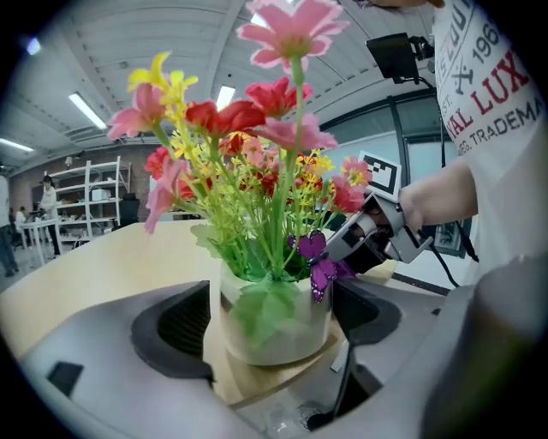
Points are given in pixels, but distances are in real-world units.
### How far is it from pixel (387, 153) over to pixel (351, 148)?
Roughly 0.651 m.

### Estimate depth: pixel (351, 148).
About 1.976 m.

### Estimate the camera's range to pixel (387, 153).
About 1.483 m from the camera.

